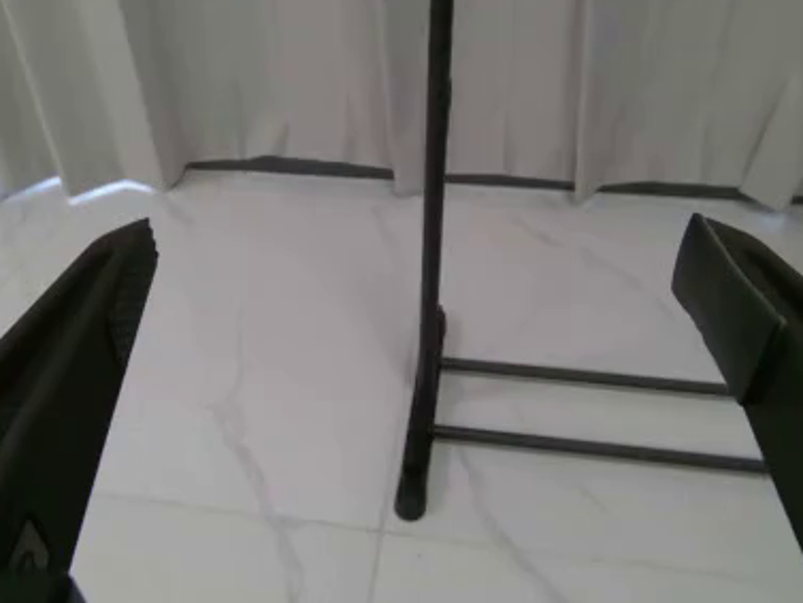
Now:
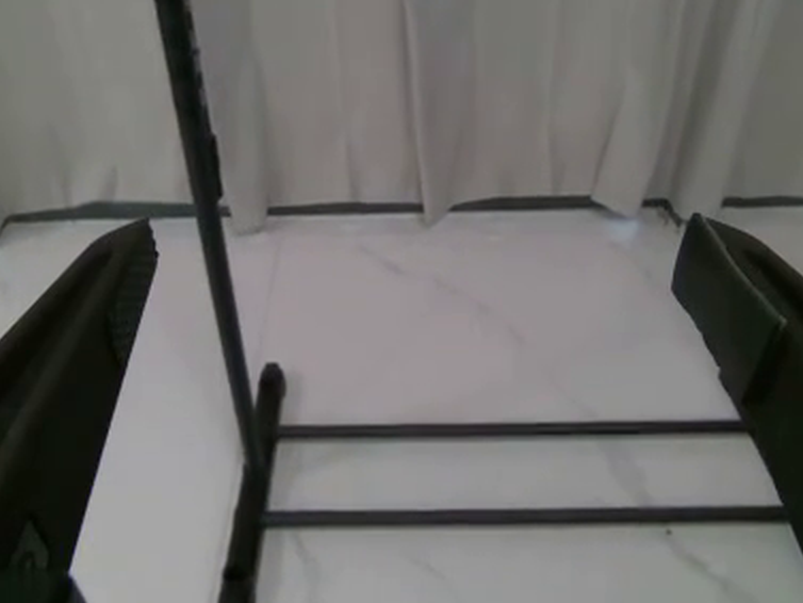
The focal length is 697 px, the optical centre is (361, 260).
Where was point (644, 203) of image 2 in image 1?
[794, 200]
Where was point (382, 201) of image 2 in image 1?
[534, 177]
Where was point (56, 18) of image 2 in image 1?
out of view
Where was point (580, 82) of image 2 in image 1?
[742, 77]
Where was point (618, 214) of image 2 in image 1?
[767, 207]
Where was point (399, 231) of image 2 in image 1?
[549, 205]
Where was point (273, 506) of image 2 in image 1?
[440, 421]
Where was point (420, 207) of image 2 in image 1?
[571, 186]
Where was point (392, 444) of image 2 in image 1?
[547, 386]
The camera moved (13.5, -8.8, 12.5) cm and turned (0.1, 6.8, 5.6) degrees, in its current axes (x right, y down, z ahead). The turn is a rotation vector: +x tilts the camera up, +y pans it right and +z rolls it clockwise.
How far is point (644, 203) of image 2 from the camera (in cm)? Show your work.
Match in image 1: (794, 200)
Lens distortion: small
With the camera's turn undone = (794, 200) rotated by (-0.1, -6.8, -5.6) degrees = (680, 169)
Parallax in x = 680 − 644 = 36 px
Pixels from centre = 680 − 361 = 319 px
Depth = (focal length × move right − pixels from centre × move ahead) ÷ parallax = (697 × 13.5 − 319 × 12.5) ÷ 36 = (9409.5 − 3987.5) ÷ 36 = 5422 ÷ 36 = 150.6 cm
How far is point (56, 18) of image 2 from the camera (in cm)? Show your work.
Match in image 1: out of view, so can't triangulate
Depth by eye ≈ 131.2 cm
